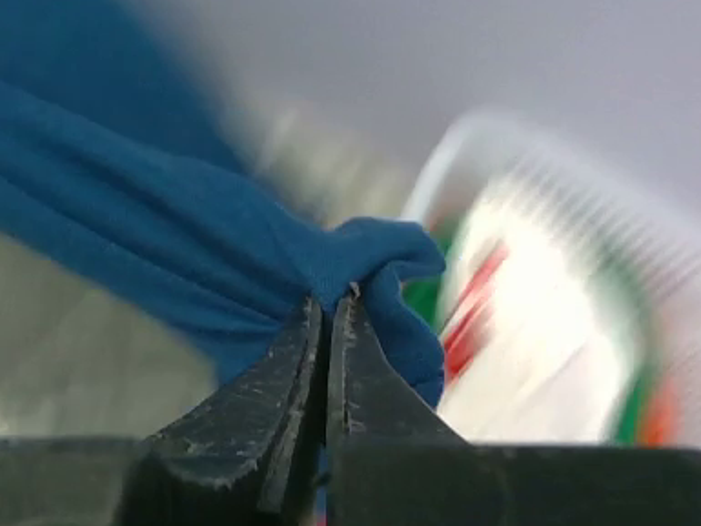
Which is nearest the camera out of point (295, 193) and point (601, 77)?
[A] point (601, 77)
[B] point (295, 193)
A
For my depth test, please say which of point (439, 131) and point (488, 22) is the farther object.
[A] point (439, 131)
[B] point (488, 22)
A
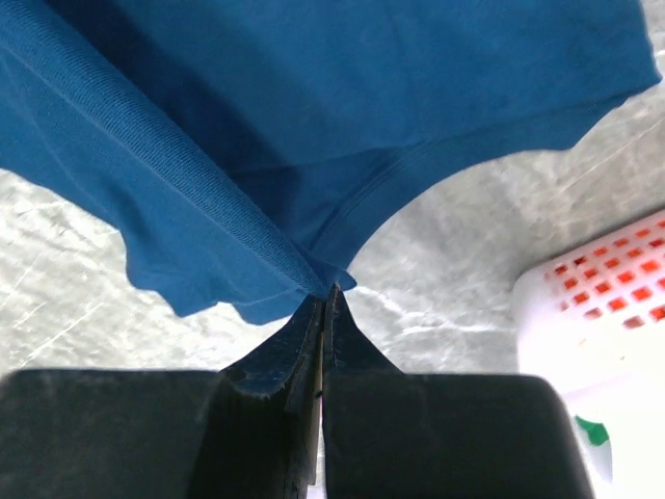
Which is nearest the camera out of point (503, 312) and point (292, 231)?
[A] point (292, 231)
[B] point (503, 312)
A
For my depth test, please say which of point (476, 326) and point (471, 158) is the farther object.
[A] point (476, 326)
[B] point (471, 158)
A
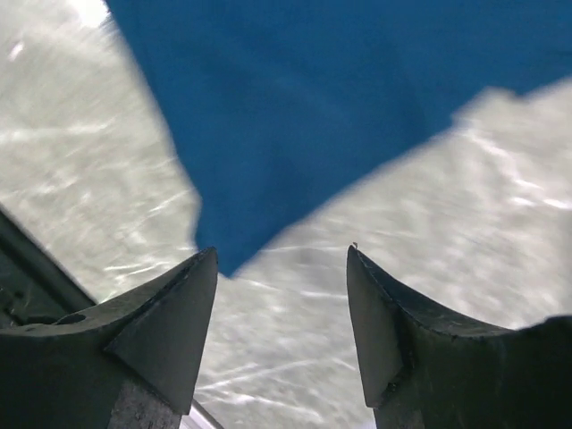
Which is nearest the camera out of point (326, 363) and point (68, 372)?
[A] point (68, 372)
[B] point (326, 363)
A
For my depth test, please say which of point (332, 293) and point (62, 191) is the farther object.
[A] point (332, 293)
[B] point (62, 191)
A
